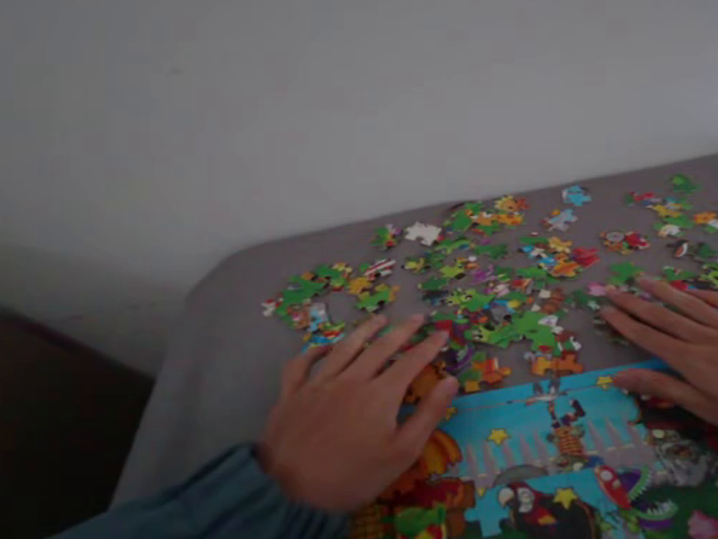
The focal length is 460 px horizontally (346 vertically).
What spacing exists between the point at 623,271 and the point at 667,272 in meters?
0.036

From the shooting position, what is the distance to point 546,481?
258mm

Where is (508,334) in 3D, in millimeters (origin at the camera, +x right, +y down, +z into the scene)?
(115, 68, 341)

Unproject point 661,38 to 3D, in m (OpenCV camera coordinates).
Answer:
(0.671, -0.700, 0.838)

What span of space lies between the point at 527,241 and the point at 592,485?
0.838 ft

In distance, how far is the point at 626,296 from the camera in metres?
0.317

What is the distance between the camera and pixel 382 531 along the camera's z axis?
0.909 ft

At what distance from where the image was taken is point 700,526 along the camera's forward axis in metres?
0.215

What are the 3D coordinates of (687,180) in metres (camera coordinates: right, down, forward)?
(0.334, -0.120, 0.392)

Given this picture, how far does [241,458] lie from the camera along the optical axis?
0.858 ft

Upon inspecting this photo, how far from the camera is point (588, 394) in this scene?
0.287 metres

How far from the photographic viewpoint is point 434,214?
0.466 meters

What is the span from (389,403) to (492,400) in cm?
8.2

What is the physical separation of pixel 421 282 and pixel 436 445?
0.172 meters

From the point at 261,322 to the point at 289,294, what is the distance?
0.039 meters

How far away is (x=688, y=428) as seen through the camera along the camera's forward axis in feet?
0.816

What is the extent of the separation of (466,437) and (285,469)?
0.113 metres

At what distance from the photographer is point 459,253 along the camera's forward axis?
1.386 feet
